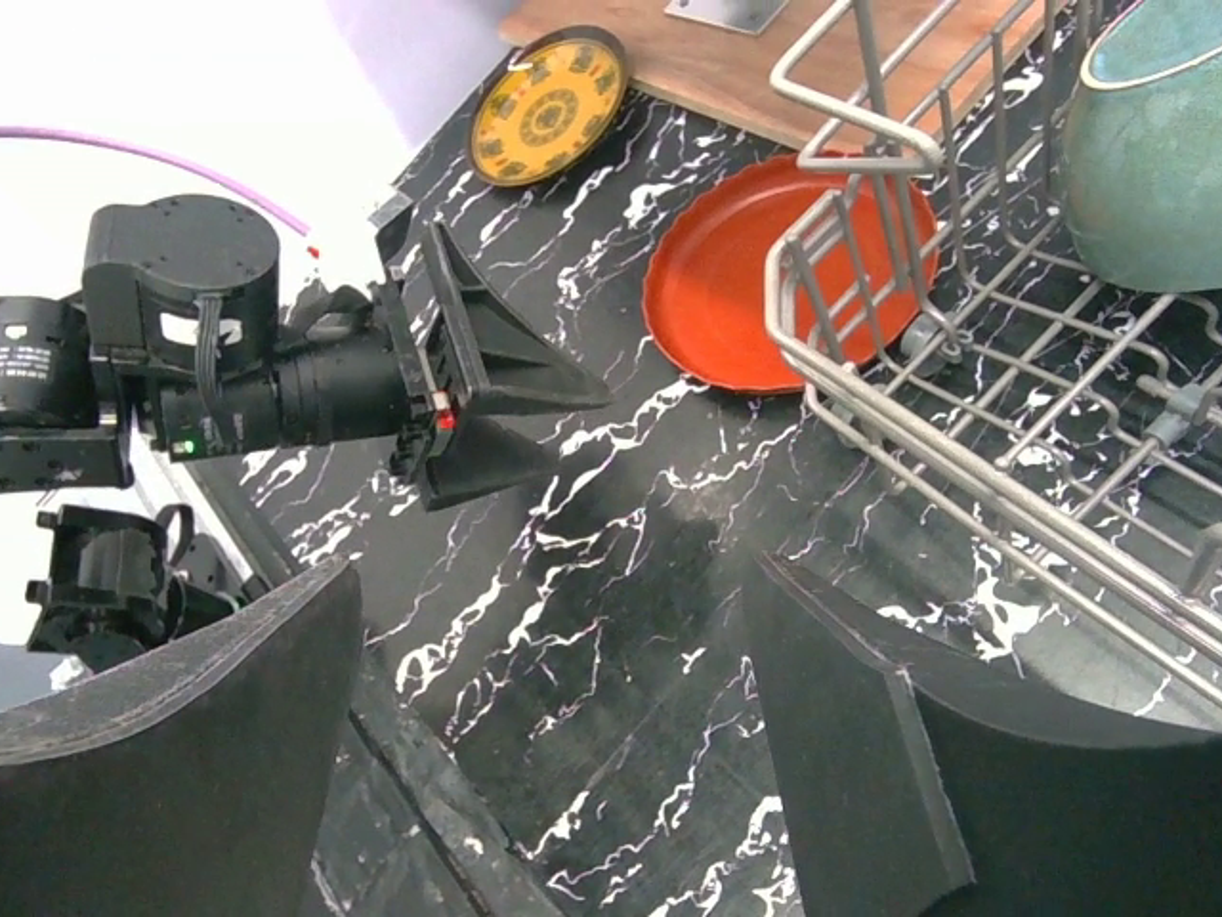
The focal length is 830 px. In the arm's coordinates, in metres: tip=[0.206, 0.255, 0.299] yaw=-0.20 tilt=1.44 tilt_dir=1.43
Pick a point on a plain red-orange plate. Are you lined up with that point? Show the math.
Plain red-orange plate: at (707, 272)
Where the gripper would land, going straight down: (838, 805)
Offset right in the picture ~ -0.020 m
Offset up in the picture ~ 0.322 m
Picture right, in the arm's axes = (cos(yaw), sin(yaw)) = (cos(-0.20), sin(-0.20)) = (0.980, -0.199)
Picture up, in the arm's axes = (-sin(yaw), cos(yaw)) = (0.199, 0.980)
Move = offset right * picture right + offset up * picture up = -0.020 * (0.980, -0.199) + 0.322 * (0.199, 0.980) = (0.044, 0.320) m
Goal = tip + move = (0.206, 0.255) + (0.044, 0.320) = (0.250, 0.575) m
Length of the move = sqrt(0.044**2 + 0.320**2) = 0.323 m
Lined up (within 0.02 m)? 0.323 >= 0.02, so no
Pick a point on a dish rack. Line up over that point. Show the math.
Dish rack: at (1011, 363)
Where the gripper would land, going straight down: (838, 805)
Offset right in the picture ~ 0.121 m
Offset up in the picture ~ 0.180 m
Picture right, in the arm's axes = (cos(yaw), sin(yaw)) = (cos(-0.20), sin(-0.20)) = (0.980, -0.199)
Picture up, in the arm's axes = (-sin(yaw), cos(yaw)) = (0.199, 0.980)
Move = offset right * picture right + offset up * picture up = 0.121 * (0.980, -0.199) + 0.180 * (0.199, 0.980) = (0.154, 0.152) m
Goal = tip + move = (0.206, 0.255) + (0.154, 0.152) = (0.360, 0.407) m
Length of the move = sqrt(0.154**2 + 0.152**2) = 0.216 m
Already lined up (within 0.02 m)? 0.216 >= 0.02, so no
